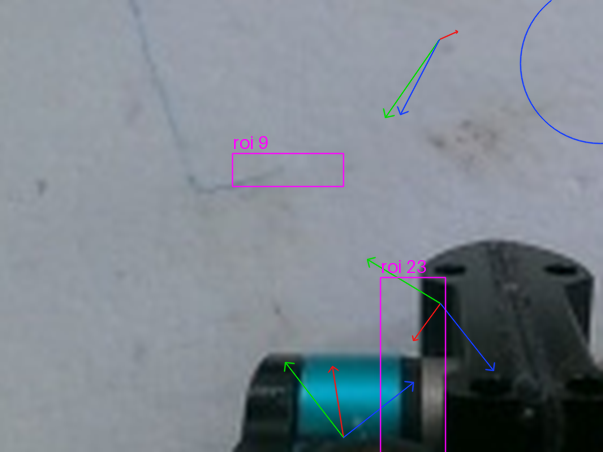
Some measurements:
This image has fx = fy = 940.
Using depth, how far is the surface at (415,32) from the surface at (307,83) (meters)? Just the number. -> 0.021
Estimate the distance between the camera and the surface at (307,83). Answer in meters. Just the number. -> 0.152
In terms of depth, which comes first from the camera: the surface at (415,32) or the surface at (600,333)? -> surface at (600,333)
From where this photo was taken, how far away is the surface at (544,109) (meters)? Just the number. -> 0.144
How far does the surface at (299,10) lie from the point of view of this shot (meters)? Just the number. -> 0.162
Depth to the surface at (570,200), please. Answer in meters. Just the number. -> 0.134
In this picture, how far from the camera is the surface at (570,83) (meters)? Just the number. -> 0.146
